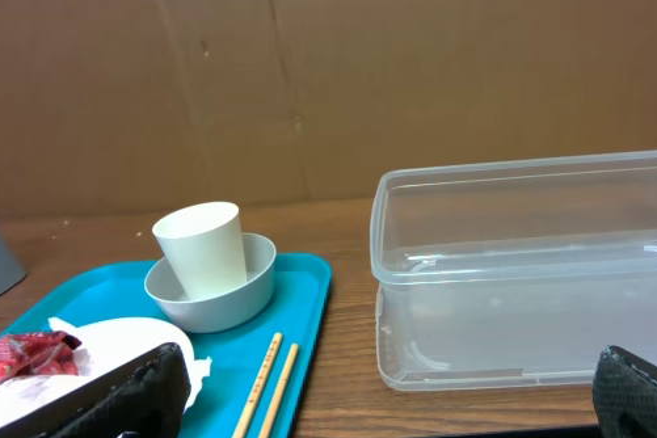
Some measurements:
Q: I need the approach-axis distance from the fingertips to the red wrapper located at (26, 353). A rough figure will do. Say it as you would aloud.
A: One hundred seventy-nine millimetres
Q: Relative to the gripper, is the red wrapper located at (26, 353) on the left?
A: Yes
